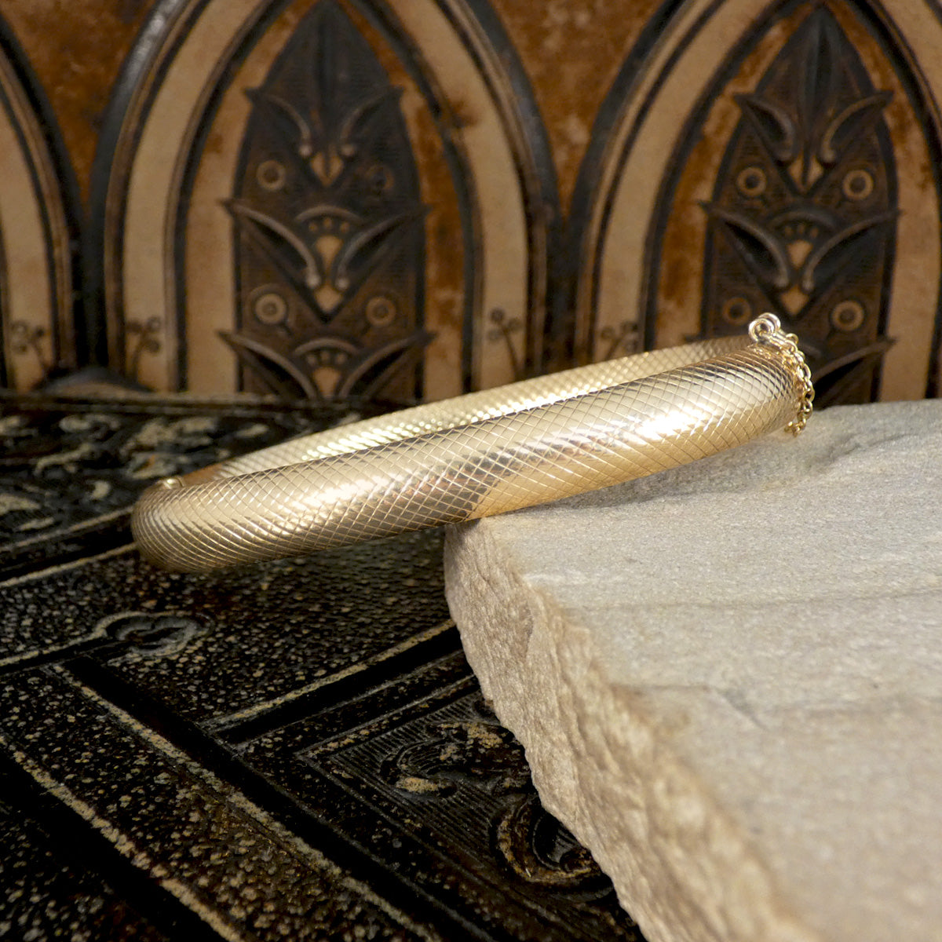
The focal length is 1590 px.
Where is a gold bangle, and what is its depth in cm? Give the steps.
Position in the image: (480, 451)
Opposite edges: (136, 536), (805, 371)
Apparent size = sqrt((805 - 136)^2 + (536 - 371)^2) = 689 px
Actual size ≈ 6.4 cm
Depth = focal length * actual size / apparent size = 1590 * 6.4 / 689 = 14.8 cm
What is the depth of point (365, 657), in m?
0.15
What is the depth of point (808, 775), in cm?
10.9
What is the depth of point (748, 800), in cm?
10.8
